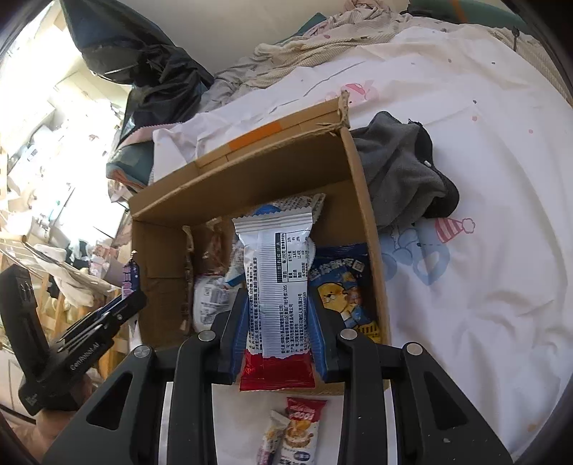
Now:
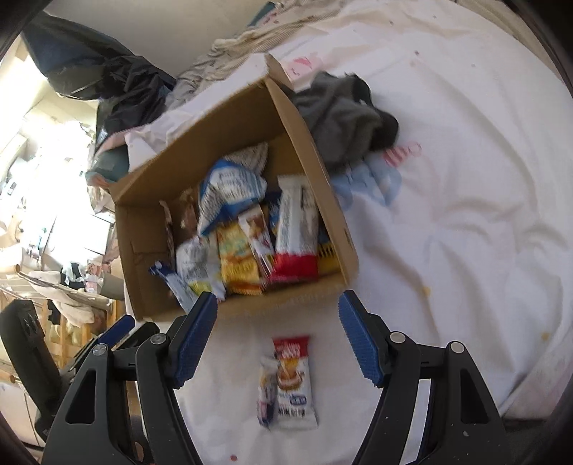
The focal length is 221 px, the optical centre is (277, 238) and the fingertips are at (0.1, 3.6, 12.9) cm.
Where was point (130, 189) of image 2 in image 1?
[153, 208]
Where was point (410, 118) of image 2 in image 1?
[468, 186]
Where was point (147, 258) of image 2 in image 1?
[161, 284]
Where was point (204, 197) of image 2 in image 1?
[239, 245]
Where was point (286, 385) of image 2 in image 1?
[293, 441]
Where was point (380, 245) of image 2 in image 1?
[415, 326]
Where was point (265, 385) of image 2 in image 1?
[272, 438]
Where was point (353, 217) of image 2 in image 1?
[393, 290]
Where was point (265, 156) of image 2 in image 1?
[320, 209]
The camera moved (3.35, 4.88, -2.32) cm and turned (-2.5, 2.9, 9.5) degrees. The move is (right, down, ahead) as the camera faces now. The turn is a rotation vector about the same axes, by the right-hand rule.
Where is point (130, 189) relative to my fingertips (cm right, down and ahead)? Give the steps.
In image 1: (153, 208)
Lens distortion: too large to triangulate
Depth: about 24.6 cm
Right of the camera: about -20.0 cm
Down from the camera: about -6.7 cm
From the fingertips = (right, down, depth) - fingertips = (-20.0, -6.7, 24.6) - (0.1, 3.6, 12.9) = (-20.1, -10.3, 11.7) cm
Would closing now pinch that exact spot? no
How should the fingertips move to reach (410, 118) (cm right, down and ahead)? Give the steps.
In image 1: (468, 186)
Lens distortion: too large to triangulate
Depth: about 21.5 cm
Right of the camera: about 17.2 cm
Down from the camera: about -15.5 cm
From the fingertips = (right, down, depth) - fingertips = (17.2, -15.5, 21.5) - (0.1, 3.6, 12.9) = (17.1, -19.1, 8.6) cm
Would closing now pinch that exact spot? no
